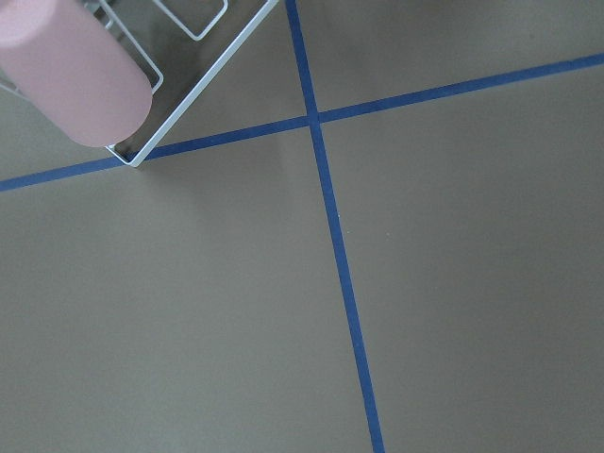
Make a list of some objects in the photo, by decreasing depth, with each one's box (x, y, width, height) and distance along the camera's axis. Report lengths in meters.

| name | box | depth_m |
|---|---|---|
| white wire rack | [83, 0, 195, 167] | 0.405 |
| pink cup | [0, 0, 153, 147] | 0.275 |

